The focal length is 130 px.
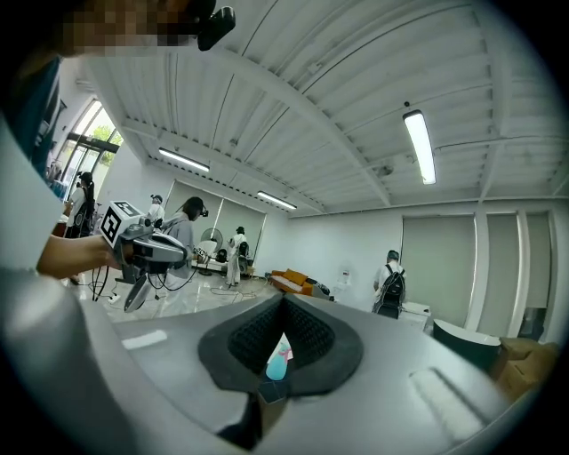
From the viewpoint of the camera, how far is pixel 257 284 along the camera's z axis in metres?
4.195

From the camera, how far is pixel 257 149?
223.5cm

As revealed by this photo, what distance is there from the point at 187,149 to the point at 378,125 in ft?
10.634

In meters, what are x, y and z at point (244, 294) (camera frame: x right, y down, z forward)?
(-0.984, 1.737, 3.150)

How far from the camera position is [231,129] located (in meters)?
1.805

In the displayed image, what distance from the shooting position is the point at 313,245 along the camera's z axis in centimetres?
435.4

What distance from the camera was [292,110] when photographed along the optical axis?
133.9 cm

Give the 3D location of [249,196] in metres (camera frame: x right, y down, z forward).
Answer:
(-1.249, -1.119, 4.903)

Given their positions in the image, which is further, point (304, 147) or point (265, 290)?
point (265, 290)

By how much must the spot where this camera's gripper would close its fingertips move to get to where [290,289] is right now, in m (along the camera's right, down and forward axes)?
(0.230, 1.786, 3.621)

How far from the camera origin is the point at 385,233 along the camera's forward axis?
2.685 metres

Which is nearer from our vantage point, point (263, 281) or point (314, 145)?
point (314, 145)

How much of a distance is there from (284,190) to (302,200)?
0.600 meters

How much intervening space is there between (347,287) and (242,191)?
4.382 m

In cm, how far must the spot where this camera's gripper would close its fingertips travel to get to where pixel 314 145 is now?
222.8

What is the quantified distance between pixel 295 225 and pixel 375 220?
301.3 centimetres

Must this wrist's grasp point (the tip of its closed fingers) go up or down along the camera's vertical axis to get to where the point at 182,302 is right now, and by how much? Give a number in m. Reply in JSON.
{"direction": "down", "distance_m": 1.305}

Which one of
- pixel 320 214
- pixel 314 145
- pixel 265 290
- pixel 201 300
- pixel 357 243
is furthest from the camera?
pixel 320 214

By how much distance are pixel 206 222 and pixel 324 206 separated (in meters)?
3.956

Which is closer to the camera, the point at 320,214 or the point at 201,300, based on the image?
the point at 201,300

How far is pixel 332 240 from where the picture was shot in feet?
12.581

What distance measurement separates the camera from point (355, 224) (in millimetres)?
3379

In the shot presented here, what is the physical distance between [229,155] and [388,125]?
9.185ft

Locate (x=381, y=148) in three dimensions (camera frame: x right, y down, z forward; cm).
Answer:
(140.2, -110.2, 149.1)

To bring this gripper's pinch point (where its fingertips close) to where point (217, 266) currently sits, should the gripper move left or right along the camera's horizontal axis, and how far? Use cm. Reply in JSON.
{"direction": "left", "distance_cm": 218.0}

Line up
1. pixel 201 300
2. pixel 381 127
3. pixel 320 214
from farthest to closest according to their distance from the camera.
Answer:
1. pixel 320 214
2. pixel 201 300
3. pixel 381 127

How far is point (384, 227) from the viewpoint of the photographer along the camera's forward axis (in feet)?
8.990
